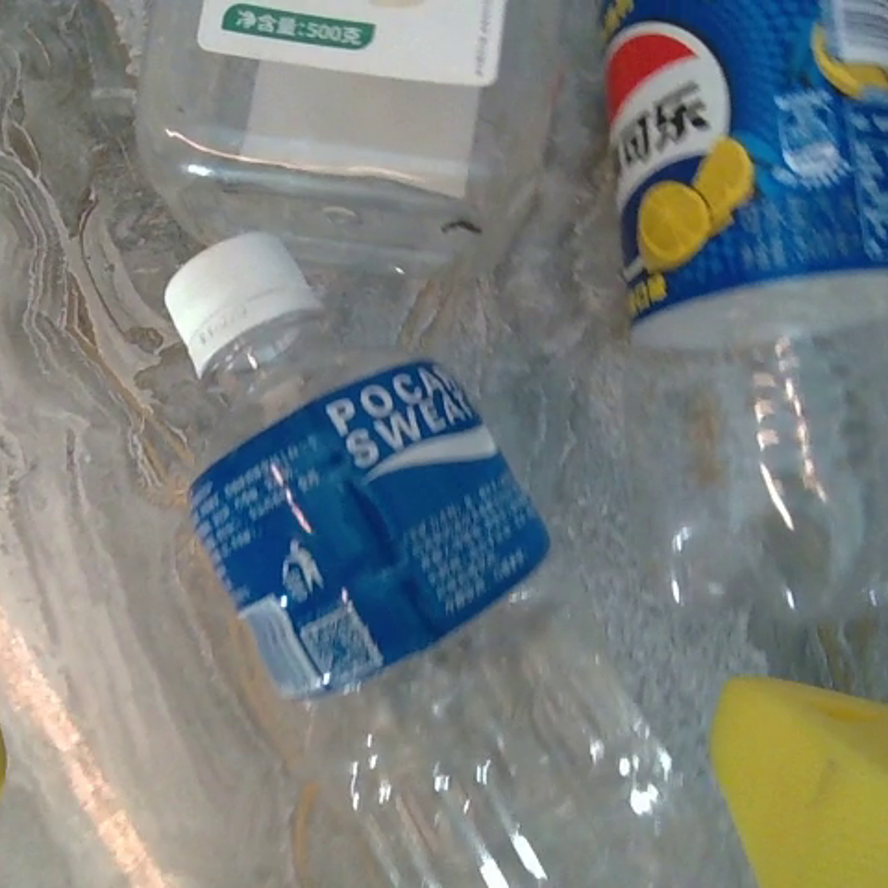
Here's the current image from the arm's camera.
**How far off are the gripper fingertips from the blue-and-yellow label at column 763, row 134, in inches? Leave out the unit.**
5.0

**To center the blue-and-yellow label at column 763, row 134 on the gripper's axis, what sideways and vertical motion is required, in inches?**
right: 3.0 and up: 2.7

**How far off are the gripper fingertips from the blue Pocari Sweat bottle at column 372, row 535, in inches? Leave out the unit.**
1.4

